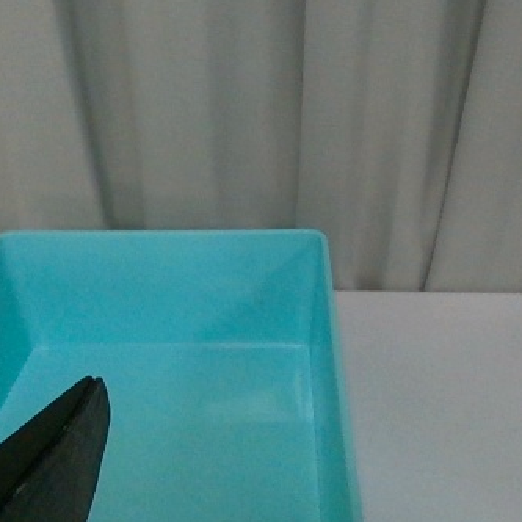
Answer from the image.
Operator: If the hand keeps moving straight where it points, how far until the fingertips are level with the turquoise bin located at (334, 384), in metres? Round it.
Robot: About 0.18 metres, forward only.
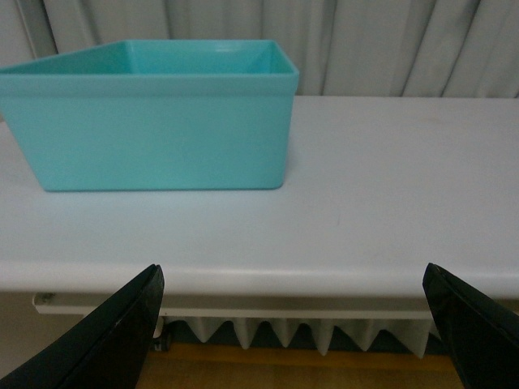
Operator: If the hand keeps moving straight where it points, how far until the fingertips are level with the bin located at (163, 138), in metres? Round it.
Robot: About 0.20 metres, forward only.
